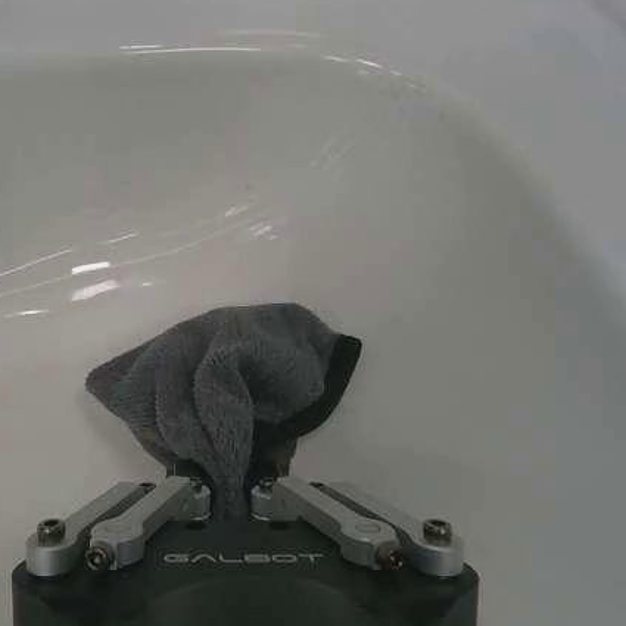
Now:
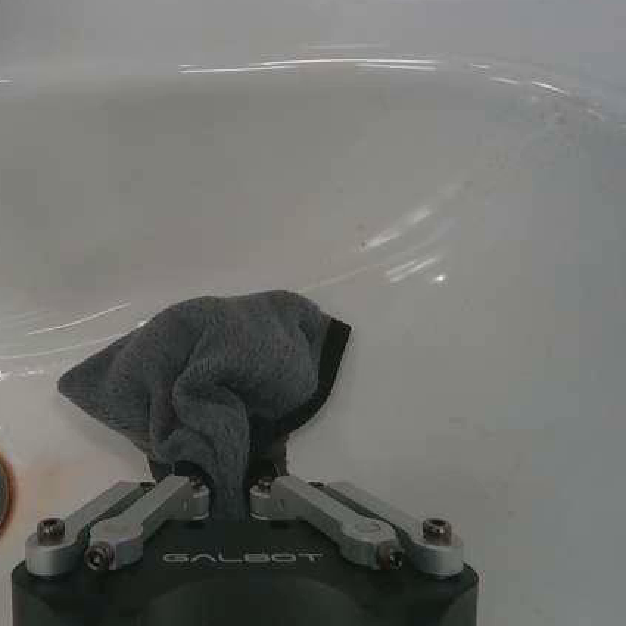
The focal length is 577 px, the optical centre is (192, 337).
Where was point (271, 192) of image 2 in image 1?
[172, 156]
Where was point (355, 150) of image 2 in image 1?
[242, 119]
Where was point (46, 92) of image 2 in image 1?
out of view
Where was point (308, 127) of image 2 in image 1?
[199, 99]
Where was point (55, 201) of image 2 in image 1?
out of view
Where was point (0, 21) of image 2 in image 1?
out of view
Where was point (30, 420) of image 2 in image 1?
out of view
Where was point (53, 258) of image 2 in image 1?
out of view
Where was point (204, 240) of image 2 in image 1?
[116, 199]
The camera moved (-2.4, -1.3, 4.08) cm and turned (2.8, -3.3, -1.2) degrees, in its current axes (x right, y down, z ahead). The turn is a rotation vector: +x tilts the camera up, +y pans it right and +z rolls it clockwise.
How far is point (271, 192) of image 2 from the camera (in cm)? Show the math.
Same point in image 1: (172, 156)
Lens distortion: small
Without the rotation = (172, 156) rotated by (-2.8, 3.3, 1.2) degrees = (209, 187)
Parallax in x = 209 - 271 = -62 px
Pixels from centre = 209 - 192 = 17 px
Depth = (focal length * move right - pixels from centre * move ahead) / parallax = (577 * (-2.4) - 17 * 4.08) / (-62) = (-1384.8 - 69.36) / (-62) = -1454.16 / (-62) = 23.5 cm
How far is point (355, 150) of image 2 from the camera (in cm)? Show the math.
Same point in image 1: (242, 119)
Lens distortion: small
Without the rotation = (242, 119) rotated by (-2.8, 3.3, 1.2) degrees = (279, 151)
Parallax in x = 279 - 355 = -76 px
Pixels from centre = 279 - 192 = 87 px
Depth = (focal length * move right - pixels from centre * move ahead) / parallax = (577 * (-2.4) - 87 * 4.08) / (-76) = (-1384.8 - 354.96) / (-76) = -1739.76 / (-76) = 22.9 cm
